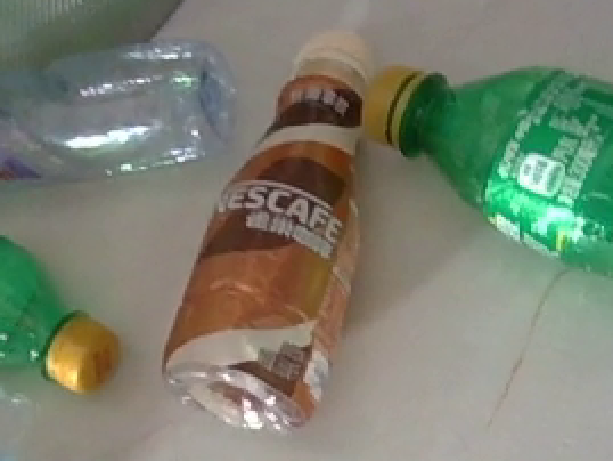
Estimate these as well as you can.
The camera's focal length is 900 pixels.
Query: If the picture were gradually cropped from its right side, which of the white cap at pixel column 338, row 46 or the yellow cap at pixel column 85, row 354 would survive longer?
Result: the yellow cap
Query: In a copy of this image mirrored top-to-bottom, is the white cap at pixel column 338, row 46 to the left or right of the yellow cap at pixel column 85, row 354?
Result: right
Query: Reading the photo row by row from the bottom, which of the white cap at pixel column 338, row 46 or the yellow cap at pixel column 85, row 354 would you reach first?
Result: the yellow cap
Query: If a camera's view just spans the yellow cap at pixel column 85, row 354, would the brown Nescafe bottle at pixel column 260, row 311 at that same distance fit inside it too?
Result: no
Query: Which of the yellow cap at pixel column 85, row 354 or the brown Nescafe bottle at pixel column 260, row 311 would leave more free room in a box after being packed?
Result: the yellow cap
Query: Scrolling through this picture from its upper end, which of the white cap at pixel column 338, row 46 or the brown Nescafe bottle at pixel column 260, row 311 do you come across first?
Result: the white cap
